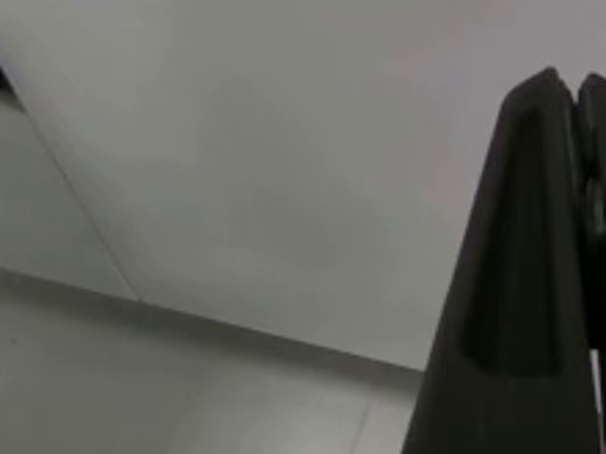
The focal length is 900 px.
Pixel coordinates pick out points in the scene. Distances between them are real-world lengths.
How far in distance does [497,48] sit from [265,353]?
472mm

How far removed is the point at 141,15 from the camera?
1.546ft

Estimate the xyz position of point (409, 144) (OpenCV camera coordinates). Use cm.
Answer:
(5.6, -4.3, 47.2)

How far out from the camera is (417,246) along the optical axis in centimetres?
55.2

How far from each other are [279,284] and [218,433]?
167 mm

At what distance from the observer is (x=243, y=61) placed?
47.0 centimetres

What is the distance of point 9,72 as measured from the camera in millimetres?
566

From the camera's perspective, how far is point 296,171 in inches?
21.11

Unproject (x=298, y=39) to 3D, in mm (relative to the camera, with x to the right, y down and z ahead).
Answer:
(-2, -91, 438)

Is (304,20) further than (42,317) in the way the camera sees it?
No

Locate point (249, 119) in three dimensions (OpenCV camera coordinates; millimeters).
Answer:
(-28, -60, 510)

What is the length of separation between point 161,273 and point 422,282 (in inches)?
9.05

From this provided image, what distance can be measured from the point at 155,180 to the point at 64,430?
293mm

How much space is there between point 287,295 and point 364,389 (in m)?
0.14

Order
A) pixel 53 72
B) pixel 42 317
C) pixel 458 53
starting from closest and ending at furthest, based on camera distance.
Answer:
pixel 458 53
pixel 53 72
pixel 42 317

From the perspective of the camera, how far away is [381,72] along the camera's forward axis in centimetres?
43.3

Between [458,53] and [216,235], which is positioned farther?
[216,235]

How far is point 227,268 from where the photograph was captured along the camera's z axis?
67.8 centimetres

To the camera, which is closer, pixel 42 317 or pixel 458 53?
pixel 458 53

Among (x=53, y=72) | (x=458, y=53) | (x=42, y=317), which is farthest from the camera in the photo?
(x=42, y=317)

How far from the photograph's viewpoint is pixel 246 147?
535 mm

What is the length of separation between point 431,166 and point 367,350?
10.16 inches

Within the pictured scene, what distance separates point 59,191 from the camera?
677mm
